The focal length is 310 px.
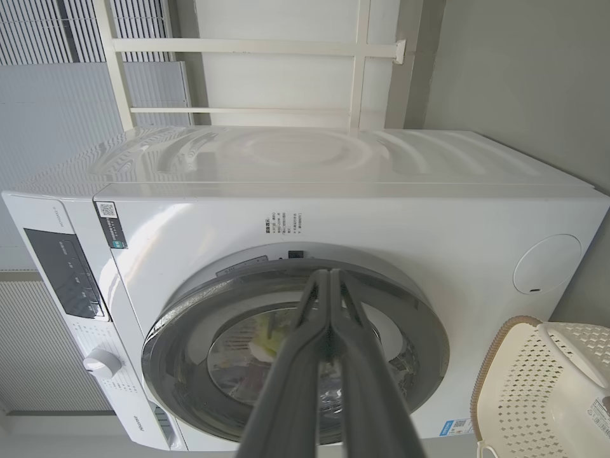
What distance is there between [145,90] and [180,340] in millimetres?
811

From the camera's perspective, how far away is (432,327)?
0.41 m

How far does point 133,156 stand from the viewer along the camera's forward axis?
0.47 meters

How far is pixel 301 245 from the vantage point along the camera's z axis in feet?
1.26

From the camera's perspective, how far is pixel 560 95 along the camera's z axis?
46.9 cm

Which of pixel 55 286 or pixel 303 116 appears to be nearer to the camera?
pixel 55 286

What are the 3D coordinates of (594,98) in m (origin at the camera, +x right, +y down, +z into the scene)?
(0.417, -0.189, 0.411)

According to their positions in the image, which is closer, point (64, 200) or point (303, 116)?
point (64, 200)

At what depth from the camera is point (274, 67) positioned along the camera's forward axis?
2.993 feet

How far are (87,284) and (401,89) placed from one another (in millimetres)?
902

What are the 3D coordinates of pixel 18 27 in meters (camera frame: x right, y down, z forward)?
(-0.770, -0.540, 0.809)

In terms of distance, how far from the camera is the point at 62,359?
4.633 ft

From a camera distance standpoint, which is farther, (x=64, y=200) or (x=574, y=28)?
(x=574, y=28)

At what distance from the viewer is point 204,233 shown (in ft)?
1.27

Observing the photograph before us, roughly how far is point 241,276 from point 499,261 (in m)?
0.35

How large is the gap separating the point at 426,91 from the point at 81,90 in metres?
1.00

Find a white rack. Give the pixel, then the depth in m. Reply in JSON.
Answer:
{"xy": [269, 48], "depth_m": 0.847}

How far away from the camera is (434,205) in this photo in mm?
369
